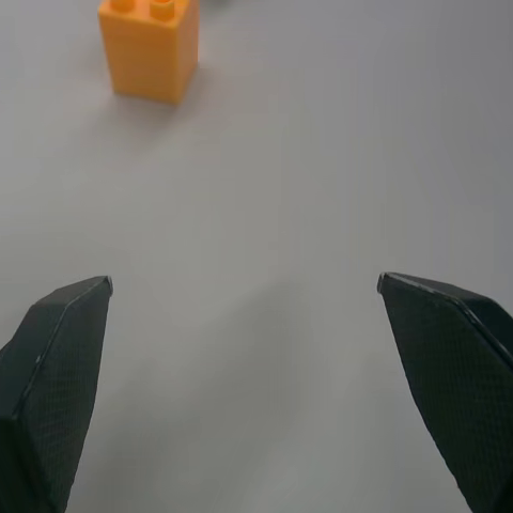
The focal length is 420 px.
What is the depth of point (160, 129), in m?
0.160
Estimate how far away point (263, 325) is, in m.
0.123
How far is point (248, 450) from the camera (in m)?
0.107
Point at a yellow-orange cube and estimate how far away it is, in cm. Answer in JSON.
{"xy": [149, 34], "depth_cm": 14.5}
